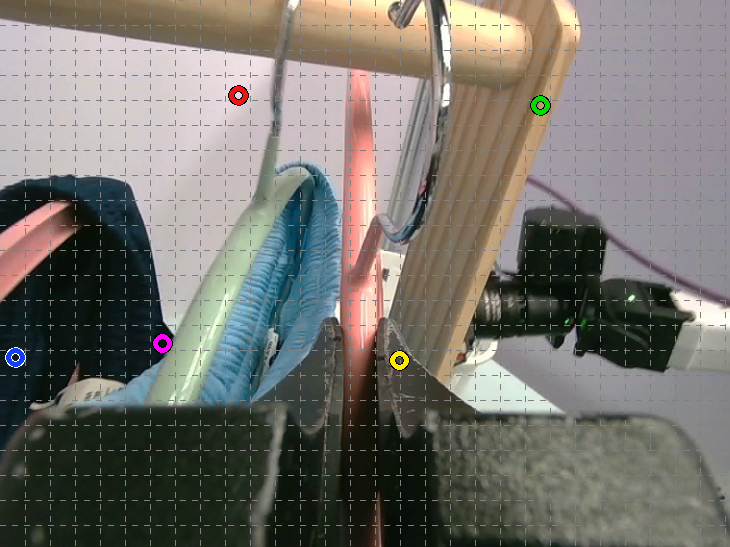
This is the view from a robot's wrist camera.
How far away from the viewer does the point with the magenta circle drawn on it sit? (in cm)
20.6
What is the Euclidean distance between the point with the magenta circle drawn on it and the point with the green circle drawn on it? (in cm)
19.7
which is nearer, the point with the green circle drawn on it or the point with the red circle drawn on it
point with the green circle drawn on it
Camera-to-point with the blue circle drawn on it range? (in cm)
17.6
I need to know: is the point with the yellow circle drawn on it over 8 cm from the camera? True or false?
True.
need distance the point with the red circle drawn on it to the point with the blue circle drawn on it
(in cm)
66.4
